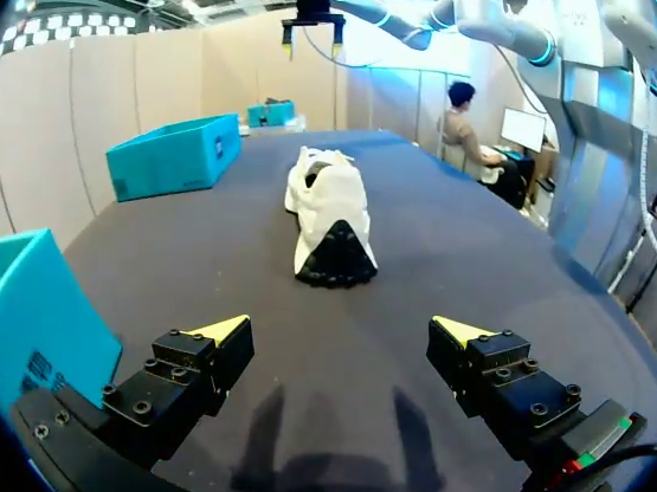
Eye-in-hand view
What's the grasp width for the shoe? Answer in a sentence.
The real-world width of the shoe is close to 6.9 cm.
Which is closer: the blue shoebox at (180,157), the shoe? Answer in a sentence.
Of the blue shoebox at (180,157) and the shoe, the camera is closer to the shoe.
